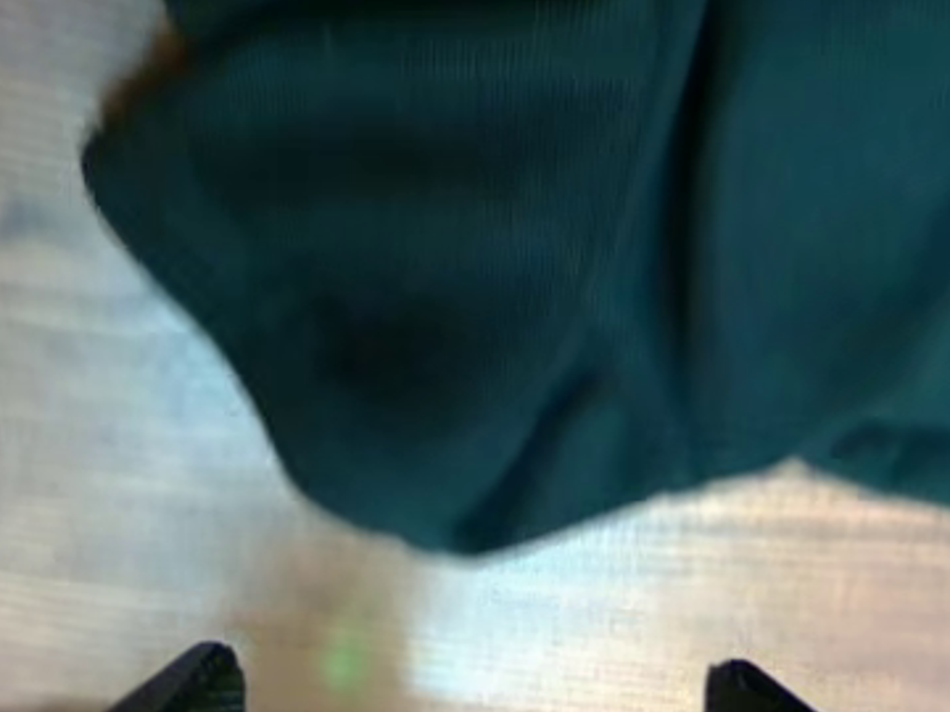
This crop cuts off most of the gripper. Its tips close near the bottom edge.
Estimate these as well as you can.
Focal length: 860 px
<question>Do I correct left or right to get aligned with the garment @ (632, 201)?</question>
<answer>right</answer>
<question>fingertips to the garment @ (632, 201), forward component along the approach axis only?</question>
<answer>about 8.7 cm</answer>
